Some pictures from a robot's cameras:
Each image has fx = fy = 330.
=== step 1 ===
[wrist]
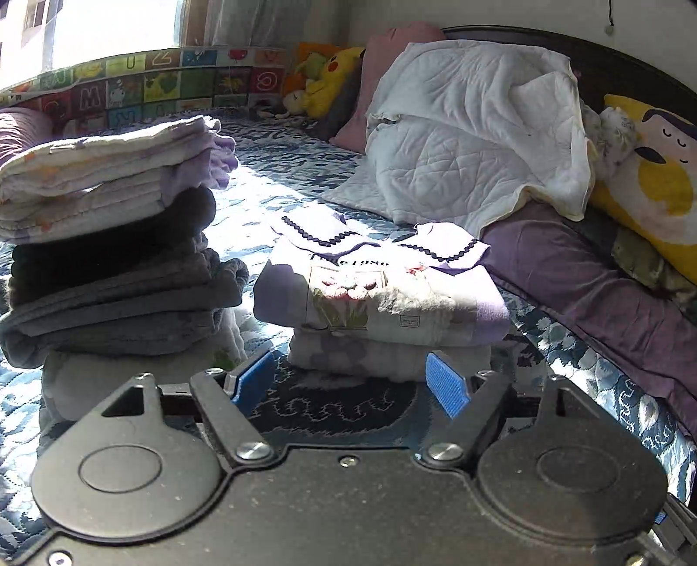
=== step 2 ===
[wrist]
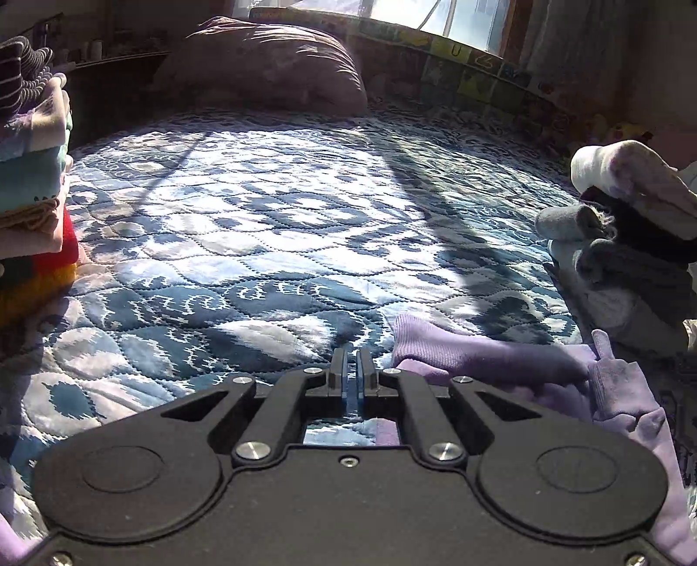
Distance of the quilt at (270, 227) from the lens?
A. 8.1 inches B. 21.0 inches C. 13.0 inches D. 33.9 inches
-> C
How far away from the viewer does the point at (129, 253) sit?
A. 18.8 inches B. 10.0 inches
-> B
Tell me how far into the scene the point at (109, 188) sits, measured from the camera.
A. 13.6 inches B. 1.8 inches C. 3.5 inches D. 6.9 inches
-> A
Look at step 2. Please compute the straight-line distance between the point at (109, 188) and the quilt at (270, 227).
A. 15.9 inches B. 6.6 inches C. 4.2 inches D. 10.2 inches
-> D
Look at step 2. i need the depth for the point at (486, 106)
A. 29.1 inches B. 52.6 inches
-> B
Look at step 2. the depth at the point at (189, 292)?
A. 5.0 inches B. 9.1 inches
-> B
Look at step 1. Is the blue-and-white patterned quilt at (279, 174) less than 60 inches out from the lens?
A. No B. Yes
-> B
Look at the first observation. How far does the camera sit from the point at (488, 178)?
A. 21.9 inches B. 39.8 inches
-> A
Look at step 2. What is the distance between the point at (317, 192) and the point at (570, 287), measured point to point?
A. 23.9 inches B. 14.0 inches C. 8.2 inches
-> B
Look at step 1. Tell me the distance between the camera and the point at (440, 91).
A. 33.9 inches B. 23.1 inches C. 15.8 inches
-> B
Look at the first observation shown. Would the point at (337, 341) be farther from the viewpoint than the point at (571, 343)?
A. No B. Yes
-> A
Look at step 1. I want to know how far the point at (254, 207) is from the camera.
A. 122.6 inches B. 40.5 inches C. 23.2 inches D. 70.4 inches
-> C
